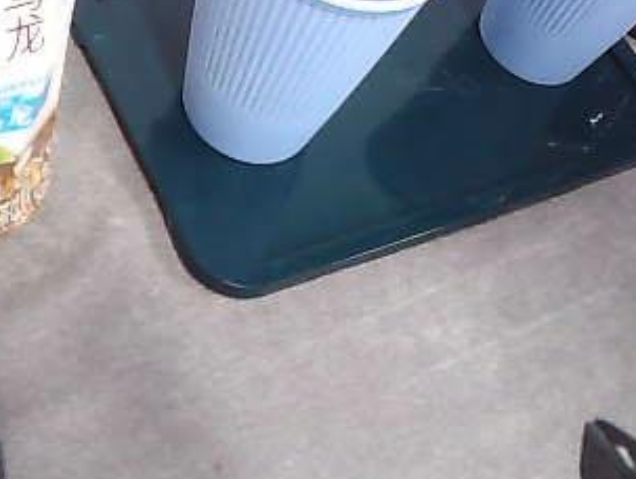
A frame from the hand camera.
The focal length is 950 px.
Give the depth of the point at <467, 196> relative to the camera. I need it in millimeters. 409 millimeters
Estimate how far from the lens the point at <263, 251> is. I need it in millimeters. 361 millimeters
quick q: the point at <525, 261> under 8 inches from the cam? no
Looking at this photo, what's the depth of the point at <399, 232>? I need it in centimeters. 38.6 centimeters
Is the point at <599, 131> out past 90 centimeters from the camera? no
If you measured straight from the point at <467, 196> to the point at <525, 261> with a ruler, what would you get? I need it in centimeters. 3.7 centimeters
